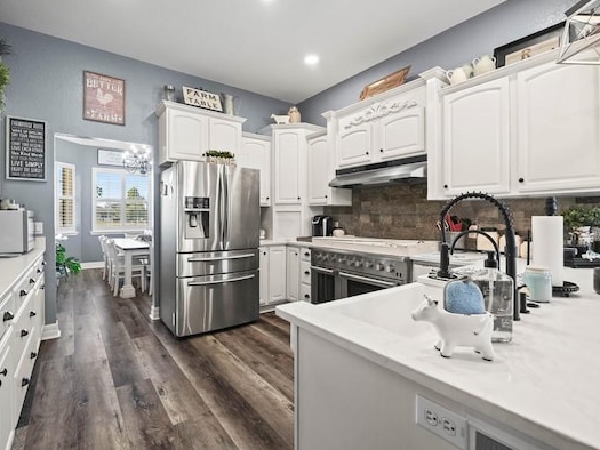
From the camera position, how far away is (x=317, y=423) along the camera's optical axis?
3.13ft

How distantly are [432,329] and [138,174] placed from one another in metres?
8.04

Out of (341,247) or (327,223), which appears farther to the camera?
(327,223)

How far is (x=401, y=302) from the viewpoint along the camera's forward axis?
1.32 metres

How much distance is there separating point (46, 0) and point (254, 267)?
121 inches

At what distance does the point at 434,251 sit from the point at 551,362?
2261mm

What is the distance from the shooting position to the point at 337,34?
10.2 feet

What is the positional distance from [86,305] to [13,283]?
10.9 ft

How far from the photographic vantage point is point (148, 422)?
6.13ft

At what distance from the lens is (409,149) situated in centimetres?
300

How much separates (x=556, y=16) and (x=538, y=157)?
1.16 m

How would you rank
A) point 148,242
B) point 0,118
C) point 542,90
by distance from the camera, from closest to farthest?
1. point 542,90
2. point 0,118
3. point 148,242

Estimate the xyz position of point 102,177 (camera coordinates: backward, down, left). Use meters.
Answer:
(-7.41, -1.15, 4.74)

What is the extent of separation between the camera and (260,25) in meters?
2.94

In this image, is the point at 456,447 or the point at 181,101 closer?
the point at 456,447

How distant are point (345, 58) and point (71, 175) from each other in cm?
653

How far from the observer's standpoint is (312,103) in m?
4.73

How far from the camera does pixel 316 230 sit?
4.20m

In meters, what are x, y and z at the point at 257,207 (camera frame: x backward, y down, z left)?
(-3.65, -0.21, 0.50)

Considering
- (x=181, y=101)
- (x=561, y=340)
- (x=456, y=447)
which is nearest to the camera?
(x=456, y=447)

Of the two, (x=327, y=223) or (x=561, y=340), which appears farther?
(x=327, y=223)

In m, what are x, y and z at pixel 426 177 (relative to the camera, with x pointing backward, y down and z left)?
(-2.92, -0.45, -1.18)

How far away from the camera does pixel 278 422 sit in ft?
6.18
